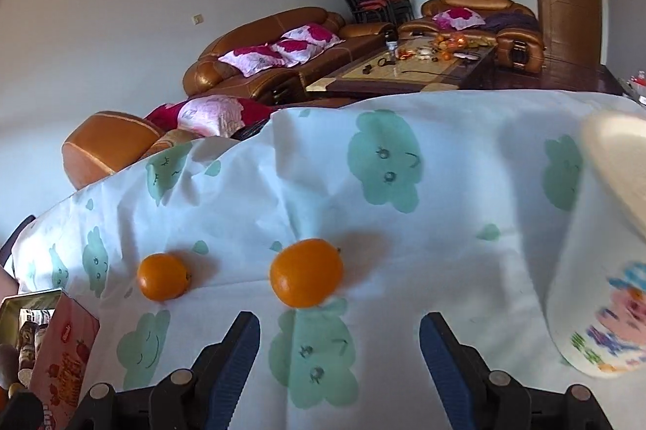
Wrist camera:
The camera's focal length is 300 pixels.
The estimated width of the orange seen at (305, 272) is 40 millimeters.
